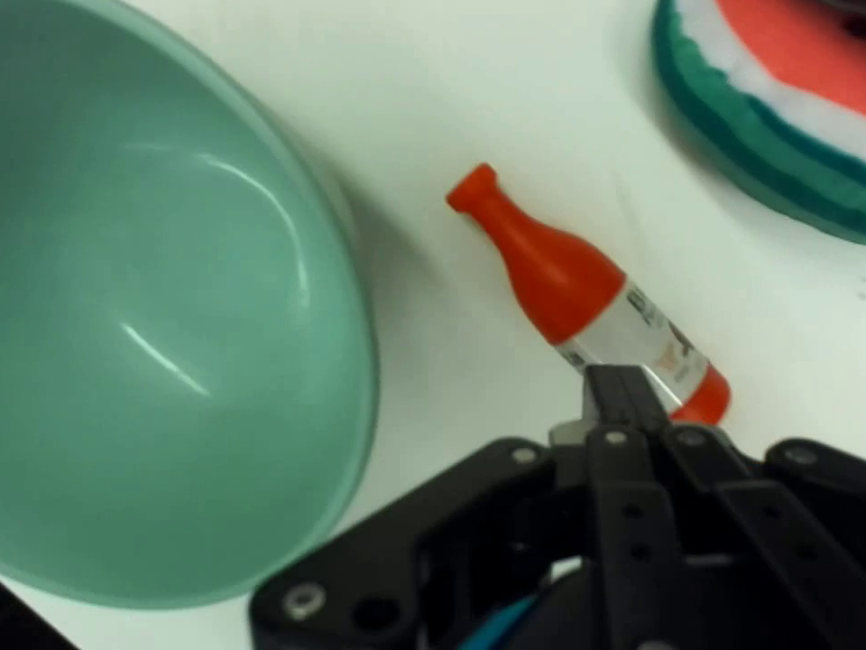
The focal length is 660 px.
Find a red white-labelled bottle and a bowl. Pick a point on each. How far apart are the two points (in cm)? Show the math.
Red white-labelled bottle: pixel (592, 312), depth ≈ 19.8 cm
Bowl: pixel (143, 373), depth ≈ 25.5 cm
Difference across the image ≈ 16.5 cm
Depth difference = 25.5 - 19.8 = 5.7 cm
Distance = √(difference across the image² + depth difference²) = √(16.5² + 5.7²) = 17.5 cm
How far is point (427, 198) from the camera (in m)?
0.223
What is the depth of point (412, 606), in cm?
8.7
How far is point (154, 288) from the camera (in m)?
0.248
